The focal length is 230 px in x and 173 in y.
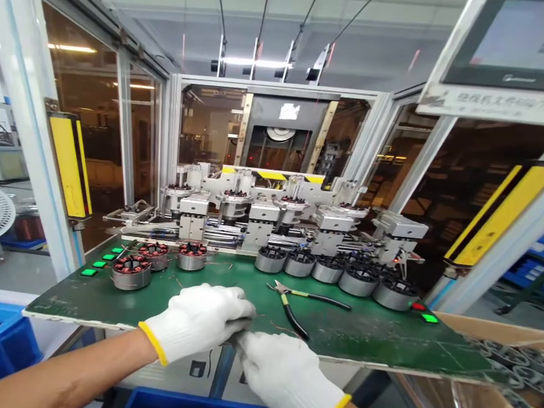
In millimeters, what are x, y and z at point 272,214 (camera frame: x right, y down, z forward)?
(-5, 32, 505)

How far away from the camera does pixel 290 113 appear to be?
2.328 ft

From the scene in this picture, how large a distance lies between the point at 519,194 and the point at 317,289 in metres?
0.414

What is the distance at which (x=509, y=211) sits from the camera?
0.510 metres

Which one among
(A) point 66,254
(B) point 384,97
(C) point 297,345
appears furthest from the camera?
(B) point 384,97

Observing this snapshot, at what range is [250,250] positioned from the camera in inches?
21.89

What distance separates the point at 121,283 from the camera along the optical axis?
34.9 centimetres

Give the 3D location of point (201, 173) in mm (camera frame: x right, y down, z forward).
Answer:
(-222, -127, 704)

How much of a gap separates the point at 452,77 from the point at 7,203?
1.023 meters

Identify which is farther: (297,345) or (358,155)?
(358,155)

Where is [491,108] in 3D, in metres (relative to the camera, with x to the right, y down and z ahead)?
(0.318, -0.186, 0.449)

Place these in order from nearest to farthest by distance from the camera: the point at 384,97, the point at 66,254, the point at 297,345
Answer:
the point at 297,345
the point at 66,254
the point at 384,97

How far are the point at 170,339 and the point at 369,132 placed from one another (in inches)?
48.23

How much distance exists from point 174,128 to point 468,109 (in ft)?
3.372

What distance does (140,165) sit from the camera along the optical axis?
296.3 centimetres

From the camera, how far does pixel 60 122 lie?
34.7cm

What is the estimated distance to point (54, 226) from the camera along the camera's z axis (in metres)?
0.419

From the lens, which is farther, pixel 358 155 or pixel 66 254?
pixel 358 155

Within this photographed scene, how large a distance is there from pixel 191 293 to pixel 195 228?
0.277m

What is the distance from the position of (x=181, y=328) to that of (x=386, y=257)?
506mm

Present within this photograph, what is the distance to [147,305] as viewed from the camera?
0.401 m

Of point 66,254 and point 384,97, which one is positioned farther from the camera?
point 384,97

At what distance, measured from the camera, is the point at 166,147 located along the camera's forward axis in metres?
1.086
